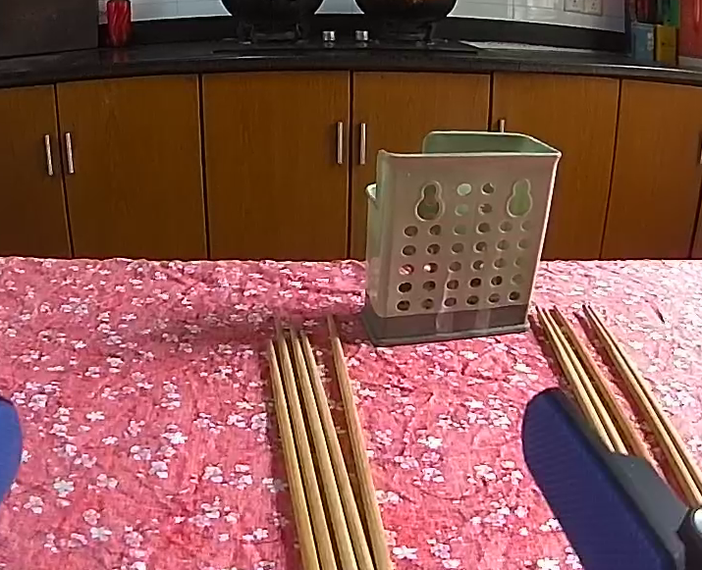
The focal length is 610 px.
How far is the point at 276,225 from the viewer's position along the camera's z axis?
160.3 cm

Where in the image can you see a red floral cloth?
(102, 436)

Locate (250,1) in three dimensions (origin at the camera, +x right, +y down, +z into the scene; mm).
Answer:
(-263, -778, 1515)

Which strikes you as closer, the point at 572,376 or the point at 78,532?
the point at 78,532

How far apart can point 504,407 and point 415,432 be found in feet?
0.211

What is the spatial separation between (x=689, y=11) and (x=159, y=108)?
70.21 inches

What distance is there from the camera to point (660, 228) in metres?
1.785

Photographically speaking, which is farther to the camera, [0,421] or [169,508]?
[169,508]

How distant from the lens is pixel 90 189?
1480 mm

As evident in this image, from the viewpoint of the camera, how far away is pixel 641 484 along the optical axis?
0.270 ft

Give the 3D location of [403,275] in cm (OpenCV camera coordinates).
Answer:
(3.7, -0.7, 42.7)

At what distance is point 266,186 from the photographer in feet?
5.098

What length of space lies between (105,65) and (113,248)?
0.500m

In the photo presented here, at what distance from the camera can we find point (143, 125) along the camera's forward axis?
143.3 centimetres

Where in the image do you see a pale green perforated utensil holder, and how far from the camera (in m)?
(460, 239), 0.423 m

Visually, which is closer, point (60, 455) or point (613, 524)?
point (613, 524)

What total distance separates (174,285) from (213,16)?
5.375 feet

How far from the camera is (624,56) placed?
1.900m

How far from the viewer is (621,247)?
1796 millimetres
